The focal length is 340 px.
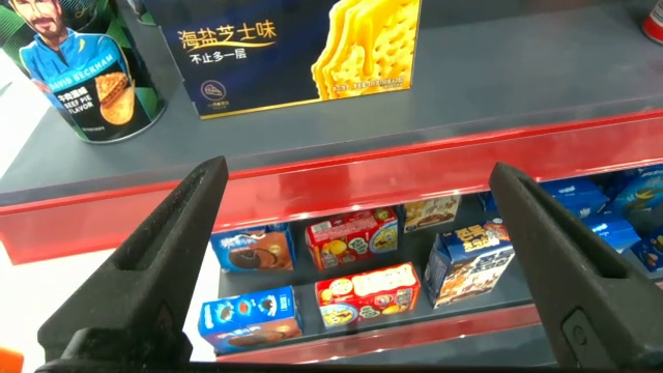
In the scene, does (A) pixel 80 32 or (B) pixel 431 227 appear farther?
(B) pixel 431 227

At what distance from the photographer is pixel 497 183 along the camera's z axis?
0.397ft

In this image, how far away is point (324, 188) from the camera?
0.645 feet

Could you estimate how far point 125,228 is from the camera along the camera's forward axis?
0.650 ft

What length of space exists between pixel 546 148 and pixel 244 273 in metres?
0.444

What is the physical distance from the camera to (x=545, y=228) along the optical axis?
0.094 metres

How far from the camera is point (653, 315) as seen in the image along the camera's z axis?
0.069 metres

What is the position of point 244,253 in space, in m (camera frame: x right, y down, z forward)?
(-0.125, 0.091, 0.496)

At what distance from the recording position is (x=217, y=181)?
116mm

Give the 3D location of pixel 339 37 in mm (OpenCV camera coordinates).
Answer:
(5, -88, 192)

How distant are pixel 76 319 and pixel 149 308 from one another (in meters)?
0.013

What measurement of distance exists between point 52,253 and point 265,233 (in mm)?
289

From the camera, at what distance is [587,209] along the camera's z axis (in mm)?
441

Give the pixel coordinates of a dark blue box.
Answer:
[295,52]

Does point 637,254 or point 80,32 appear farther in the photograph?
point 637,254

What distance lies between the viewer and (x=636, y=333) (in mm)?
66

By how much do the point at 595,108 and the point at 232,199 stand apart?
22.1cm

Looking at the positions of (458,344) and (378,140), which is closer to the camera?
(378,140)
